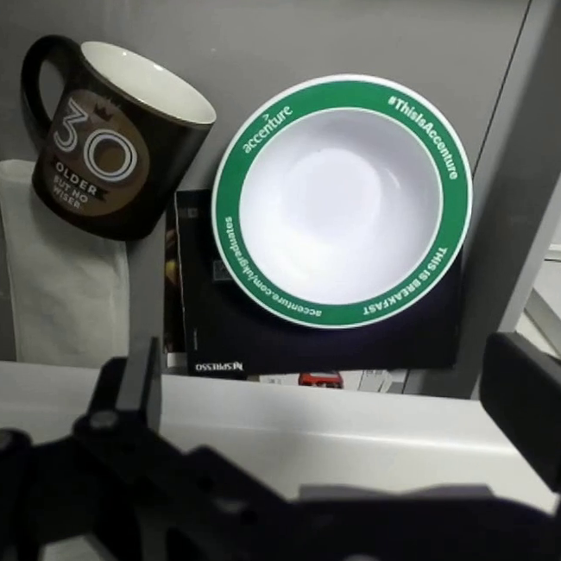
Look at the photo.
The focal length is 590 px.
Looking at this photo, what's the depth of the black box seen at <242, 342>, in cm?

It's about 46.6cm away.

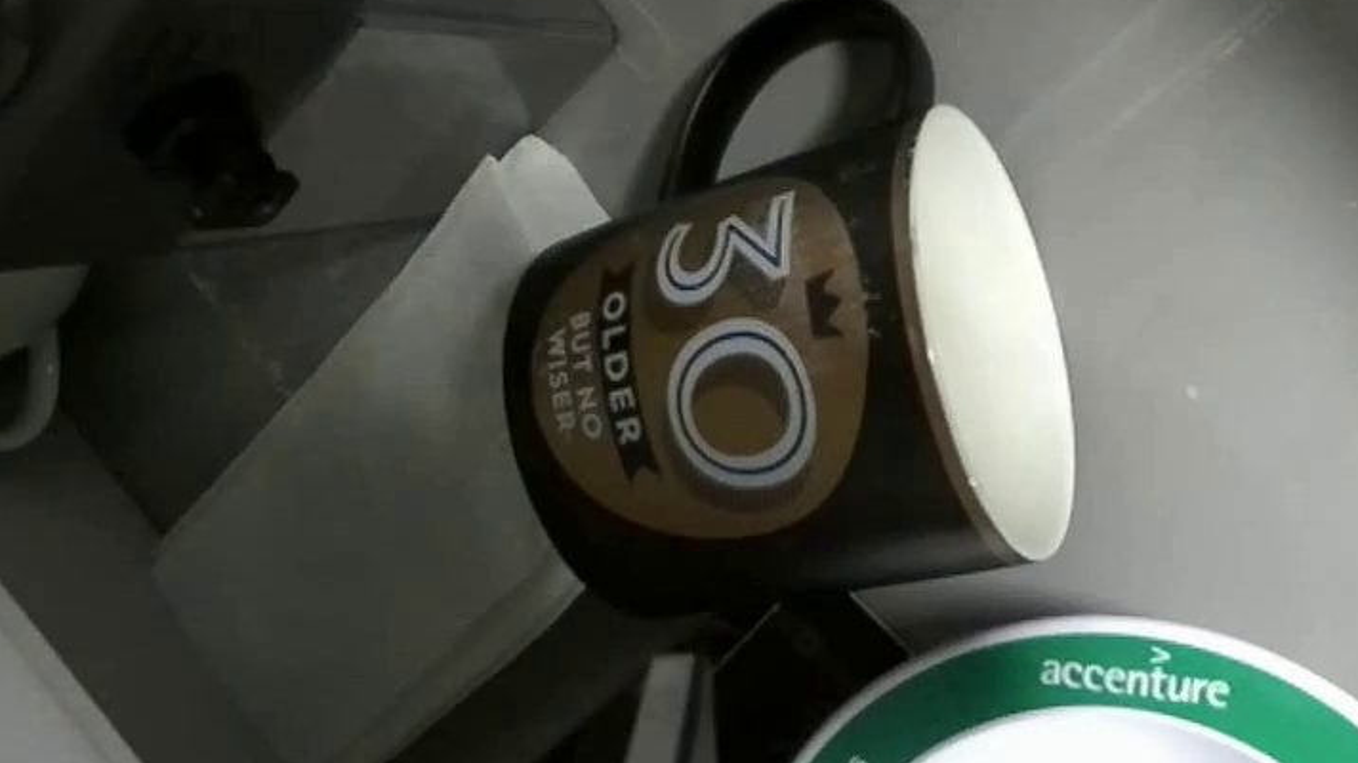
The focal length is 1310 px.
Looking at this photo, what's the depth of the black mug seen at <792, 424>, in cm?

It's about 23.1cm away.

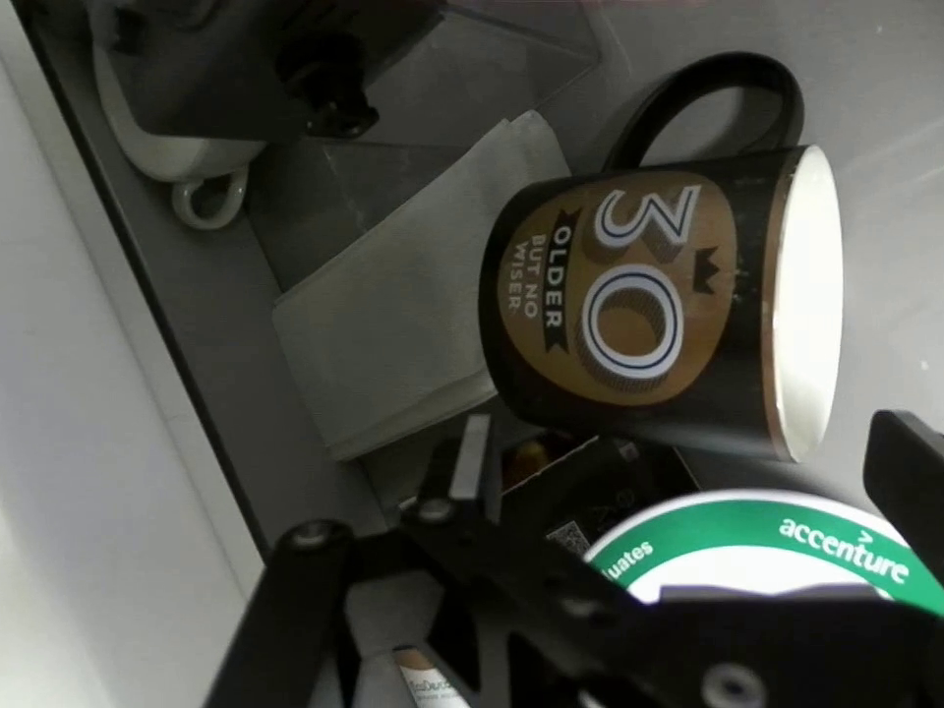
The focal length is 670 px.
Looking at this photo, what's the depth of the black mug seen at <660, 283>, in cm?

It's about 17.3cm away.

